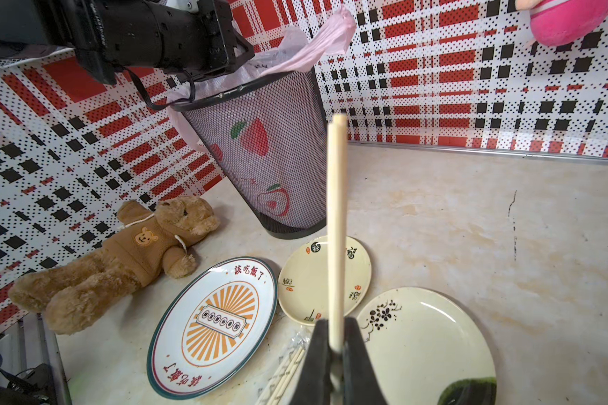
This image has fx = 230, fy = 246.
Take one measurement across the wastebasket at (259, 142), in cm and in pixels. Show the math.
Physical span ~ 27.1 cm
Edges: (241, 84), (289, 238)
Span in pixels = sqrt((289 - 241)**2 + (238 - 84)**2) = 161 px
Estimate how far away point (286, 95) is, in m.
0.325
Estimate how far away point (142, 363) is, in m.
0.359
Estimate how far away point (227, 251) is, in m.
0.499
